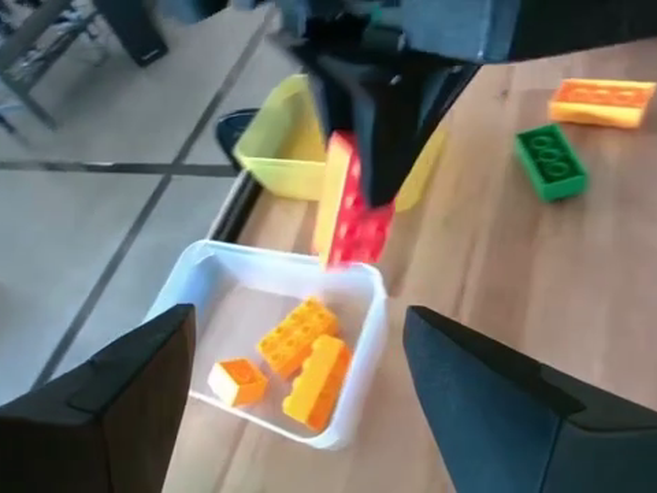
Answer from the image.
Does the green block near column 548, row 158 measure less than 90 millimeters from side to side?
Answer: Yes
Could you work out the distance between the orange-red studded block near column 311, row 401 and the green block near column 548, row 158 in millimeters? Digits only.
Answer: 275
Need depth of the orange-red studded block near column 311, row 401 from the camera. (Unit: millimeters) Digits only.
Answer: 309
